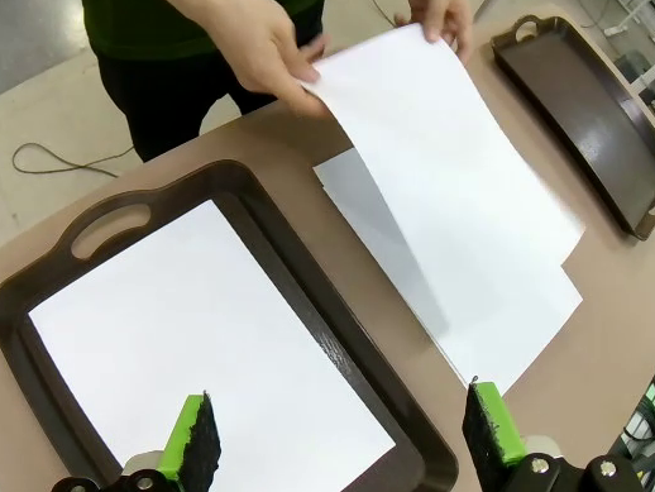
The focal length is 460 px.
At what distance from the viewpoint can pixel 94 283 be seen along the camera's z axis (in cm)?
37.7

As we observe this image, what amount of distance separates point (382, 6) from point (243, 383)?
1996 mm

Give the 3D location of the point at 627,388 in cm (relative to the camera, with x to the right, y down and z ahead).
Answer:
(41.5, 19.3, 51.6)

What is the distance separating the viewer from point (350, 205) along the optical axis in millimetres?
484

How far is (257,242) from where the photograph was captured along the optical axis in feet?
1.427

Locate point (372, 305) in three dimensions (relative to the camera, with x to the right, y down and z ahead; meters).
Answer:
(0.045, 0.059, 0.453)

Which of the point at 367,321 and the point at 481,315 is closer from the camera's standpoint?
the point at 367,321

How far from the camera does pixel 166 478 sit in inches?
3.79

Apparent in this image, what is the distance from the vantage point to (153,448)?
34.5cm

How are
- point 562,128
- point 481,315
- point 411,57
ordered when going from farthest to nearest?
point 562,128
point 481,315
point 411,57

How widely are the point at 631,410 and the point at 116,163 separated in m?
1.449

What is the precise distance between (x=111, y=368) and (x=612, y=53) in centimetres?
324.3

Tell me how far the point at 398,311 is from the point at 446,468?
16.6cm

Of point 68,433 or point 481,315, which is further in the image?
point 481,315

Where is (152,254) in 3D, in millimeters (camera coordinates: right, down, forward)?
(-161, 8, 402)

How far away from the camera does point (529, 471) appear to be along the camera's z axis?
0.299ft

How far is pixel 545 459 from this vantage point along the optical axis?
95 mm

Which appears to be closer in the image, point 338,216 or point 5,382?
point 5,382

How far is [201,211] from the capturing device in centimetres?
42.9

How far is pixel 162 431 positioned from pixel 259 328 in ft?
0.422

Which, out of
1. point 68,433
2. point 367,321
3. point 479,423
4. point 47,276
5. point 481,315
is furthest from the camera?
point 481,315

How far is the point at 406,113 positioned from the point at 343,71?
67 millimetres

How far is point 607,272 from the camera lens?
0.568m
